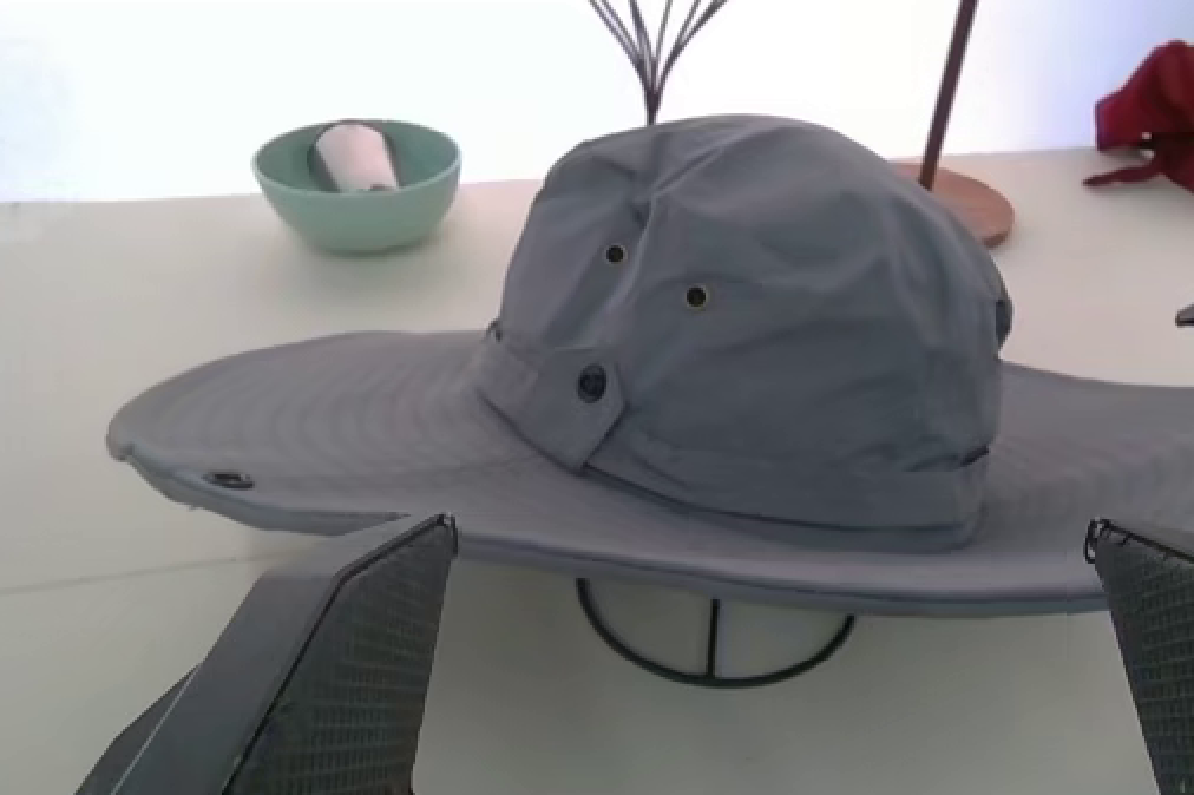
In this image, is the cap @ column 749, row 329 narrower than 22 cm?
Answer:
Yes
